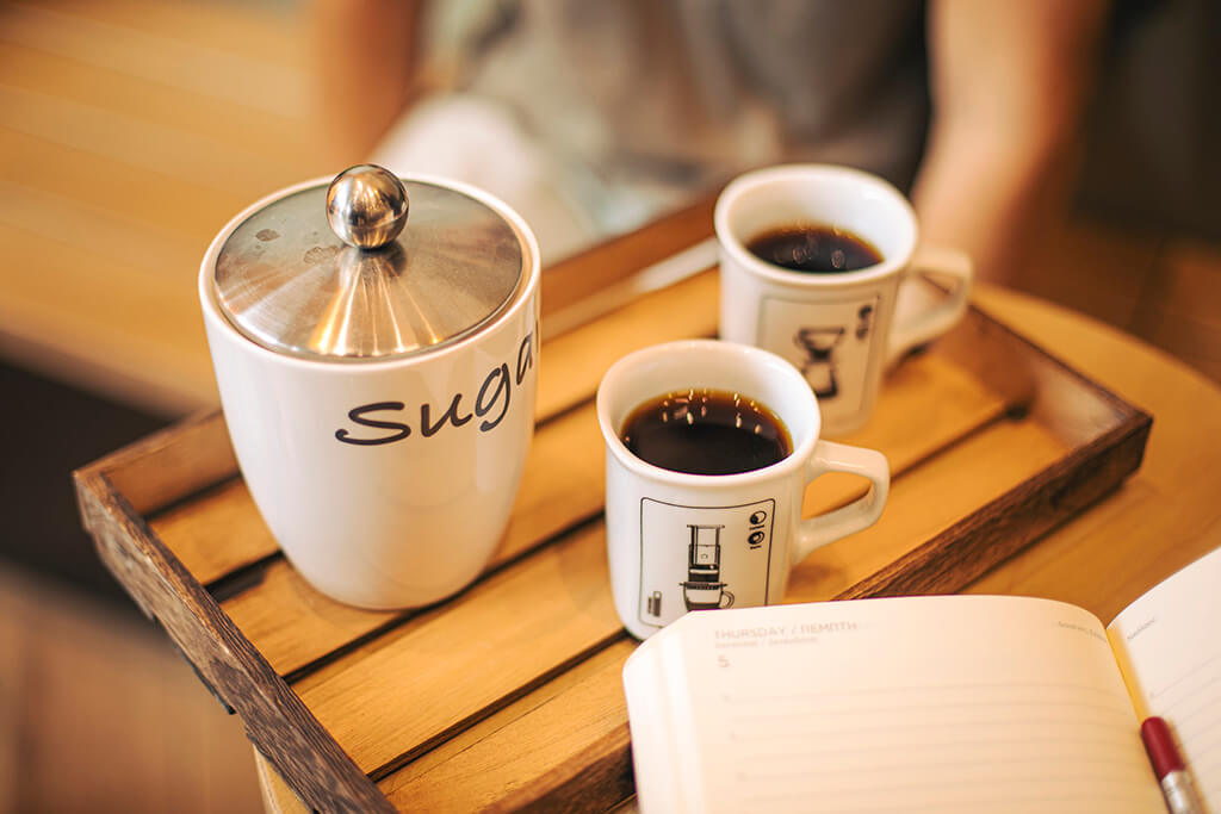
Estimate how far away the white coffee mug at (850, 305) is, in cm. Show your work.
Endpoints: (727, 186), (905, 354)
Real size ≈ 14.0 cm
Size in the image = √((905 - 727)² + (354 - 186)²) = 245 px
Focal length ≈ 1010 px
Distance = focal length · real size / size in the image = 1010 · 14.0 / 245 = 57.7 cm
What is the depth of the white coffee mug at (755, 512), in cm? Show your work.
Endpoints: (646, 348), (646, 640)
Real size ≈ 13.3 cm
Size in the image = 640 - 348 = 292 px
Distance = focal length · real size / size in the image = 1010 · 13.3 / 292 = 46.0 cm
